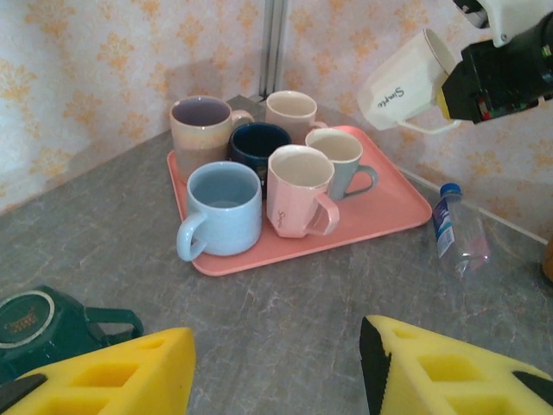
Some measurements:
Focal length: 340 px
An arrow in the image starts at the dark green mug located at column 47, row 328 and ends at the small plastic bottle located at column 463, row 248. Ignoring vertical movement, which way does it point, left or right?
right
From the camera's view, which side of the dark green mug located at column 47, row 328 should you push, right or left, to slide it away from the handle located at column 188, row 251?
right
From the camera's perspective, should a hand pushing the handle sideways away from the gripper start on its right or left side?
right
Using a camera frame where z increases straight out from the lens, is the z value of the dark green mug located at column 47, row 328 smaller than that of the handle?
yes
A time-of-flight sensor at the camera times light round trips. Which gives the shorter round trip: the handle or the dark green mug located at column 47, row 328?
the dark green mug
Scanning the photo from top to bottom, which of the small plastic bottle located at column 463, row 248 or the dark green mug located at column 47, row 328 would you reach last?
the dark green mug
